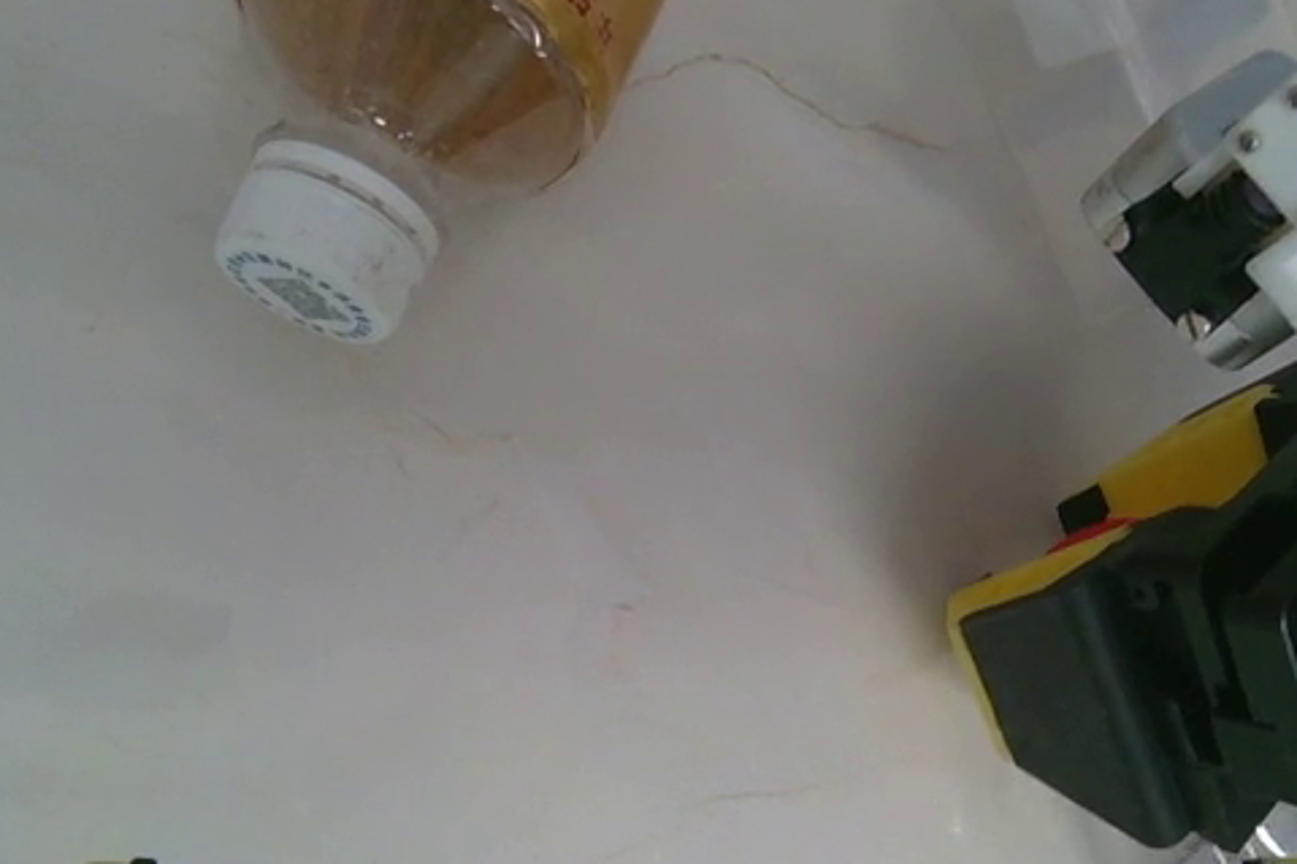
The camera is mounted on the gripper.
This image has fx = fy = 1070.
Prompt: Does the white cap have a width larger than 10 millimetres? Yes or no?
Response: yes

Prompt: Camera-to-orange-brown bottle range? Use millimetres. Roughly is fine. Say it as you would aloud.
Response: one hundred fifty-seven millimetres

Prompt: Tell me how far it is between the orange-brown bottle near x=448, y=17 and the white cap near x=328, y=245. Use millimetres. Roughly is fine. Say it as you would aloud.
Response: thirty-eight millimetres

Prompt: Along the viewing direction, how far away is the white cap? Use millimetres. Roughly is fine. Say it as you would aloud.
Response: one hundred fifty-four millimetres

